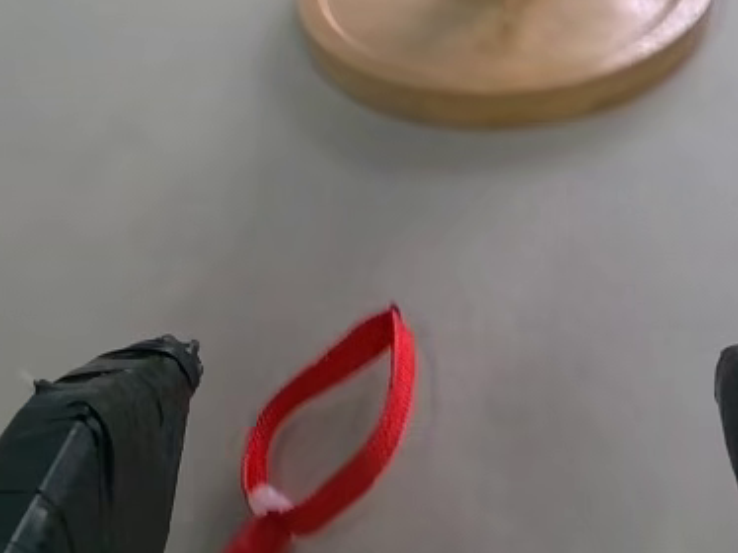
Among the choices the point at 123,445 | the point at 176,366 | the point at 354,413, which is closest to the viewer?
the point at 123,445

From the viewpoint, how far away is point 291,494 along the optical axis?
157 mm

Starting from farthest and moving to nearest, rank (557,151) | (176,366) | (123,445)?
(557,151) → (176,366) → (123,445)

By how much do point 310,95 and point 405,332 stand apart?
98mm

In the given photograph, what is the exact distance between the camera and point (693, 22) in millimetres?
229

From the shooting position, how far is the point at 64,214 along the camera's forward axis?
0.219 meters

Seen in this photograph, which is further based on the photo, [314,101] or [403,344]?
[314,101]

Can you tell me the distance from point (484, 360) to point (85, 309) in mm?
100

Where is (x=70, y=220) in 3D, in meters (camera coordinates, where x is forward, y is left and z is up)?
(0.217, 0.083, 0.015)

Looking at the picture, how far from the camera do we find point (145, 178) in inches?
8.84

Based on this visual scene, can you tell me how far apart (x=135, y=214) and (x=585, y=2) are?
14.9 cm

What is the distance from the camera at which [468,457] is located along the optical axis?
15.6 cm

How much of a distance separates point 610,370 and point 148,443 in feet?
0.362

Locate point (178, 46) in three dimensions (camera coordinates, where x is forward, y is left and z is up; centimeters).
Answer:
(26.6, 6.4, 7.7)

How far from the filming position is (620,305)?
17.6cm

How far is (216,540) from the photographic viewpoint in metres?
0.151

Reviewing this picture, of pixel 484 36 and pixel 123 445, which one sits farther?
pixel 484 36

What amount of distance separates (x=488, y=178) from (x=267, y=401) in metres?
0.085

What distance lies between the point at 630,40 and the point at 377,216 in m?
0.094

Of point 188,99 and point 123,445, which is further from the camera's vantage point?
point 188,99

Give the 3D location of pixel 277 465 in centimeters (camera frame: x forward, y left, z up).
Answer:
(16.2, 1.9, -3.9)

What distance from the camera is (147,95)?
0.250 meters

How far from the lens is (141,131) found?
9.41 inches
